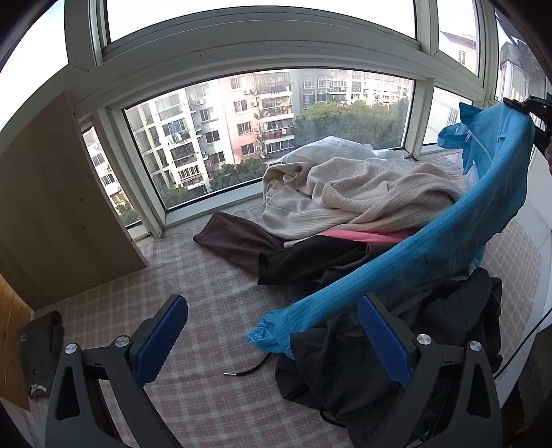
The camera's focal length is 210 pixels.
The camera is separated from the point at (134, 282) by 411 millimeters.
The camera is separated from the point at (155, 253) by 465 millimeters.
The camera is separated from the point at (216, 294) by 386 millimeters.
The camera is separated from the point at (316, 215) by 390 millimeters.
The camera is separated from the point at (340, 314) by 231 millimeters.
